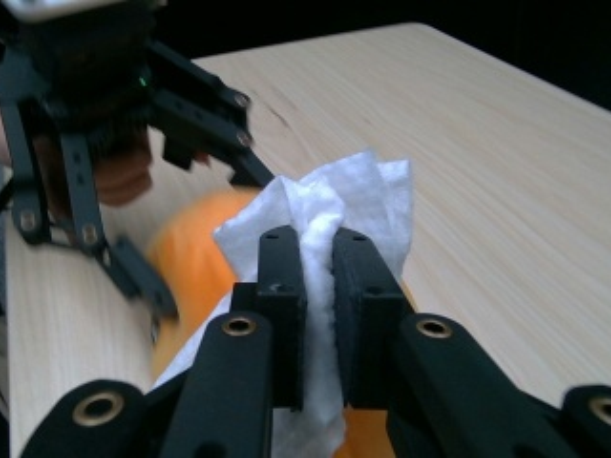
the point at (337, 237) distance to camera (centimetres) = 9.7
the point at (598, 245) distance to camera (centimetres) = 32.6
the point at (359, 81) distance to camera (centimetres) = 50.7
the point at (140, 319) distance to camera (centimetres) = 24.8
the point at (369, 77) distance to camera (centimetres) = 51.7
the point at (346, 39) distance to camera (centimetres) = 60.9
